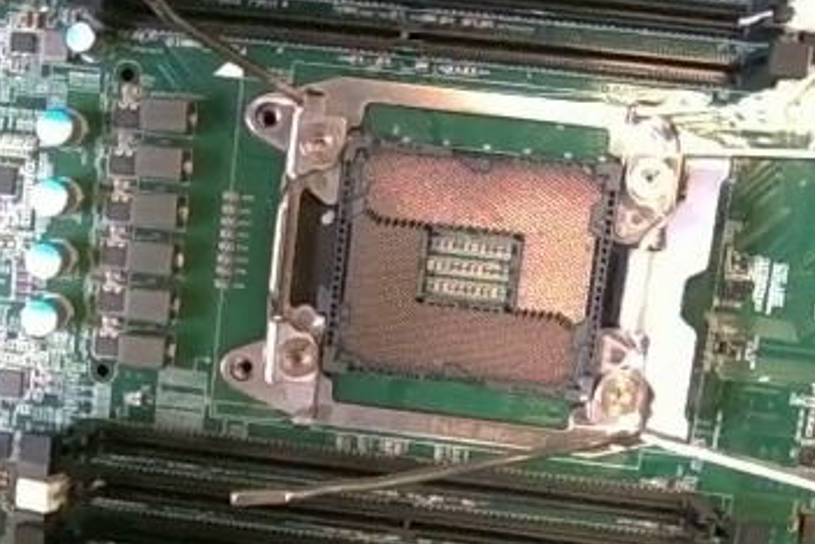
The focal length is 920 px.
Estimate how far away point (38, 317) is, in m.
0.202
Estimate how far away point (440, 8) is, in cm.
19.4
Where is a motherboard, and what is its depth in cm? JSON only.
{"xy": [644, 177], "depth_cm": 19.4}
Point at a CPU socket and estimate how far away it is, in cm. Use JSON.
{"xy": [458, 266], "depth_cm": 20.1}
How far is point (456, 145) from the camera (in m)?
0.200
